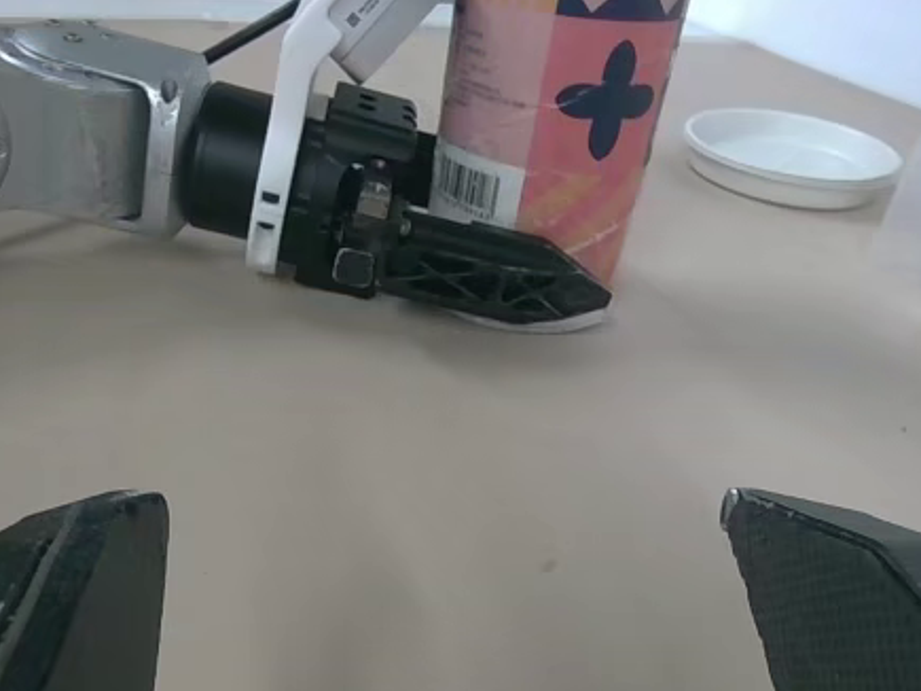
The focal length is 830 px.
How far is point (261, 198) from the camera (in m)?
0.255
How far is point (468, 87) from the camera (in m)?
0.241
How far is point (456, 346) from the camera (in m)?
0.264
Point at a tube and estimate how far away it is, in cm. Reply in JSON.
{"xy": [568, 77], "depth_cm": 22.7}
